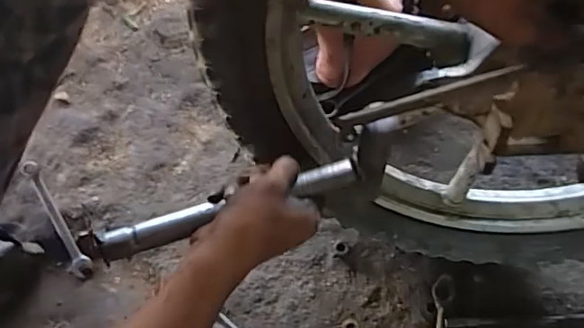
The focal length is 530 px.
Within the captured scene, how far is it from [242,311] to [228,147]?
0.723 ft

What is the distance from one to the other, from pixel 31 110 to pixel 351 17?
258 mm

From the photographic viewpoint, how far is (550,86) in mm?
327

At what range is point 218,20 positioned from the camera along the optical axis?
42.0 cm

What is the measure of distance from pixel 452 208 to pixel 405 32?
0.796 feet

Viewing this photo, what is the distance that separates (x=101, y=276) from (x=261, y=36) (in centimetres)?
40.5

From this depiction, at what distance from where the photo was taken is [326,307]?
64.4 cm

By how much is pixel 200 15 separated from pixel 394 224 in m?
0.319

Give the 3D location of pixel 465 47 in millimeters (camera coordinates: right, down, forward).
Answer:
(142, -94, 435)

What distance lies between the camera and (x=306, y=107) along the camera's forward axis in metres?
0.505

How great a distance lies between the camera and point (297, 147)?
52.8cm

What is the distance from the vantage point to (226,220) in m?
0.431

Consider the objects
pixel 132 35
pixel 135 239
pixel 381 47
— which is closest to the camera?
pixel 135 239

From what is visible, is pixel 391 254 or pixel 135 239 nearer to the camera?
pixel 135 239

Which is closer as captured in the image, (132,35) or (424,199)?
(424,199)

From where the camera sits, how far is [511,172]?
2.335ft

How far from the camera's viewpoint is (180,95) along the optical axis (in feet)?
2.476

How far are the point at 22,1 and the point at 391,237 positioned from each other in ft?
1.426

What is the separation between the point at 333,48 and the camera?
2.200 ft

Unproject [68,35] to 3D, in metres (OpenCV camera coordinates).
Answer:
(-0.158, -0.090, 0.388)

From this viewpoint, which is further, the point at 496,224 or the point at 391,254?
the point at 391,254

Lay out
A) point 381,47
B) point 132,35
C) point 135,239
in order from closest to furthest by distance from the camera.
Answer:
point 135,239 < point 381,47 < point 132,35

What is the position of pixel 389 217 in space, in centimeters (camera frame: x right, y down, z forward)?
(11.2, 6.2, 59.6)
